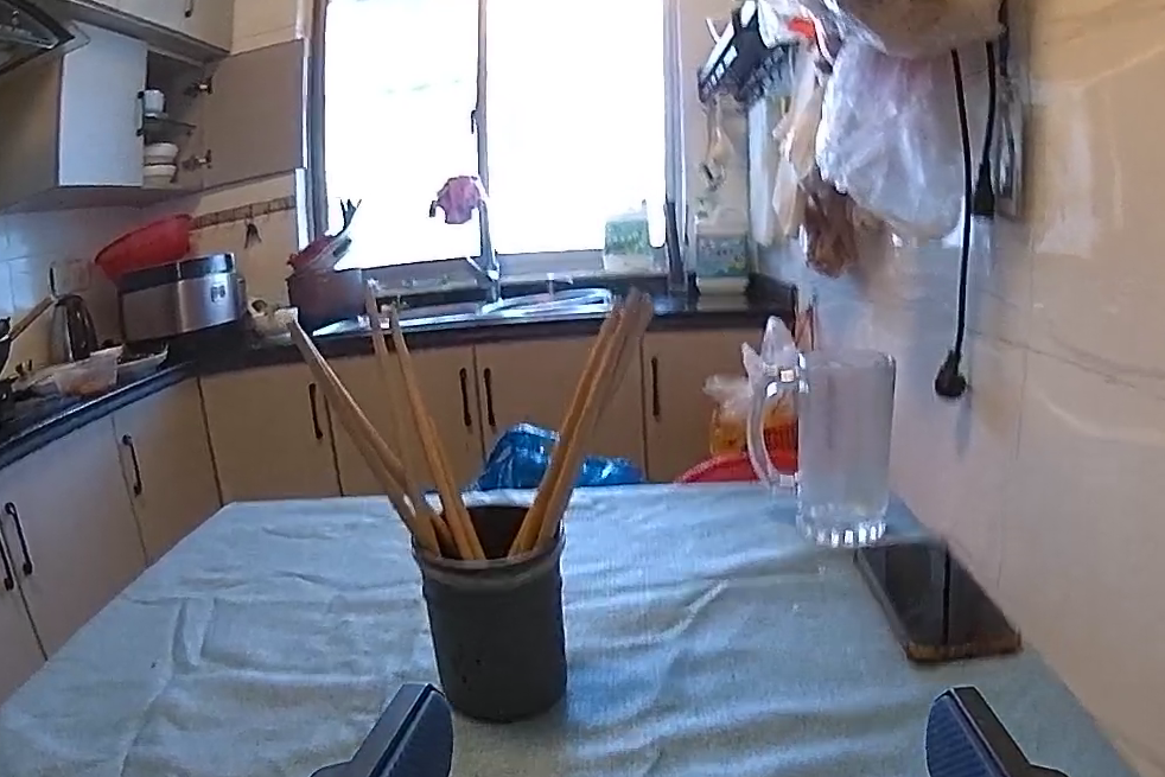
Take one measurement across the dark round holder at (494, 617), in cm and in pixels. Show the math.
Physical size ≈ 12.2 cm
Opposite edges: (480, 505), (522, 720)
Size in the image = √((522 − 480)² + (720 − 505)²) = 219 px
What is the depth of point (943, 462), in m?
0.858
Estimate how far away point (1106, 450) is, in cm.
52.9
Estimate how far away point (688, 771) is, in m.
0.342
